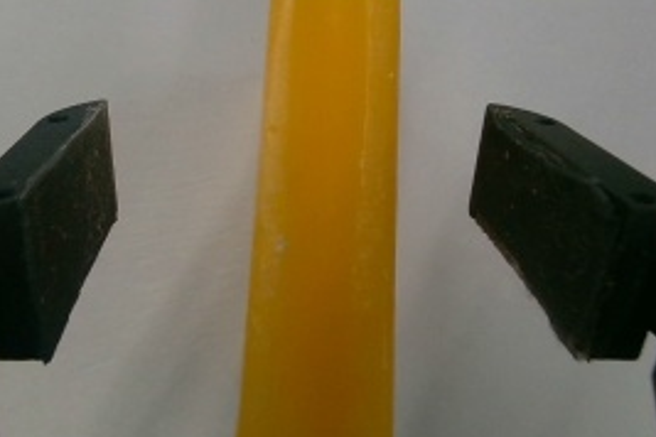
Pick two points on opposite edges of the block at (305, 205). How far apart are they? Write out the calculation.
True size: about 2.9 cm
Edges: (256, 203), (396, 209)
Size in the image = sqrt((396 - 256)^2 + (209 - 203)^2) = 140 px
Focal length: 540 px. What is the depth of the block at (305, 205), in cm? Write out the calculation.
Distance from the camera = focal length * true size / size in the image = 540 * 2.9 / 140 = 11.2 cm
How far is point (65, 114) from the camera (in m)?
0.101
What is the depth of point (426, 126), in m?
0.182
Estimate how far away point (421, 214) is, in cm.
17.6
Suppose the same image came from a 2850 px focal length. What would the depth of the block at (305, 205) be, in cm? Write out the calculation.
Distance from the camera = focal length * true size / size in the image = 2850 * 2.9 / 140 = 59.0 cm
